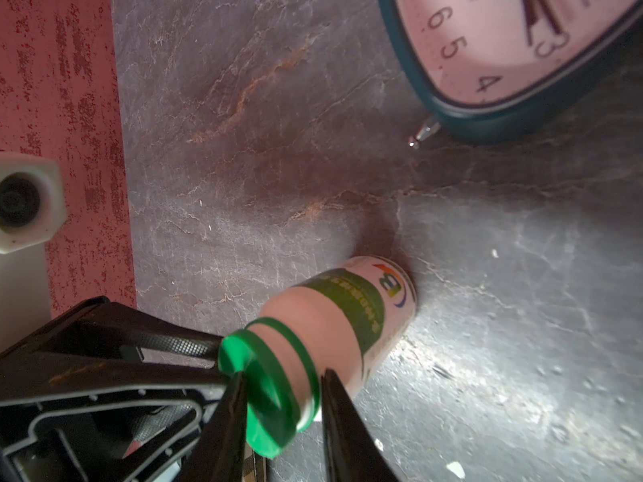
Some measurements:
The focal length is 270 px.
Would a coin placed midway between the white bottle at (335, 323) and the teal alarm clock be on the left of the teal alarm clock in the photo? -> yes
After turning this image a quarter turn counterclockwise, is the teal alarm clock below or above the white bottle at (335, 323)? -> above
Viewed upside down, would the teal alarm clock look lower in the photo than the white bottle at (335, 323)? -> yes
